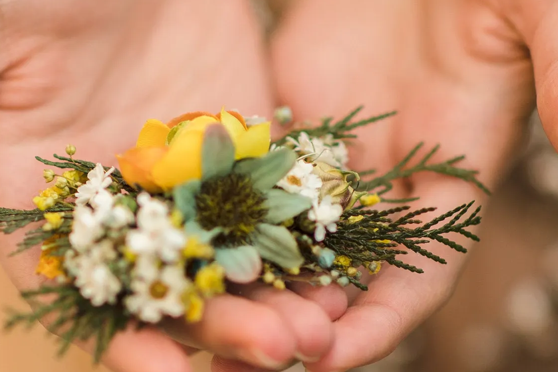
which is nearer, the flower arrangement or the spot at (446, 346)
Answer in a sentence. Between the flower arrangement and the spot at (446, 346), the lens is nearest to the flower arrangement.
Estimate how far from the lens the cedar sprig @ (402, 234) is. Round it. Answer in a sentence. The camera's distance to the cedar sprig @ (402, 234) comes out to 0.20 metres.
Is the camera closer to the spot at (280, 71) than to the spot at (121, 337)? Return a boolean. false
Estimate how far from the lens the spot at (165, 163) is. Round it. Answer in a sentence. The camera sees the spot at (165, 163) at a depth of 0.19 metres.
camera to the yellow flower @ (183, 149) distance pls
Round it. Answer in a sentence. The yellow flower @ (183, 149) is at a depth of 0.19 metres.
